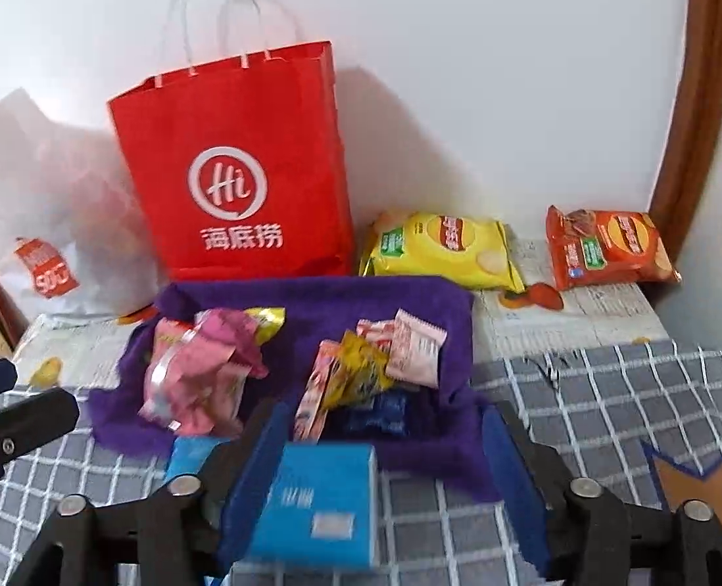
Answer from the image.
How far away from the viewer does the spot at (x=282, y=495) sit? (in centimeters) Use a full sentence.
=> The estimated depth of the spot at (x=282, y=495) from the camera is 24.2cm.
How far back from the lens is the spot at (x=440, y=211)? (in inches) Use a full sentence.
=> Along the camera's viewing axis, the spot at (x=440, y=211) is 20.9in out.
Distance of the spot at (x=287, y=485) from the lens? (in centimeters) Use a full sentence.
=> The spot at (x=287, y=485) is at a depth of 24.8cm.
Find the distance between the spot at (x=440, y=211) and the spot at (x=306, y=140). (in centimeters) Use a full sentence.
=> The 3D distance between the spot at (x=440, y=211) and the spot at (x=306, y=140) comes to 24.0cm.
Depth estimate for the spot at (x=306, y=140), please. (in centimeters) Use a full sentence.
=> The distance between the lens and the spot at (x=306, y=140) is 35.1cm.
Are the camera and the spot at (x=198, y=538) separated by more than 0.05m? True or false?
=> true
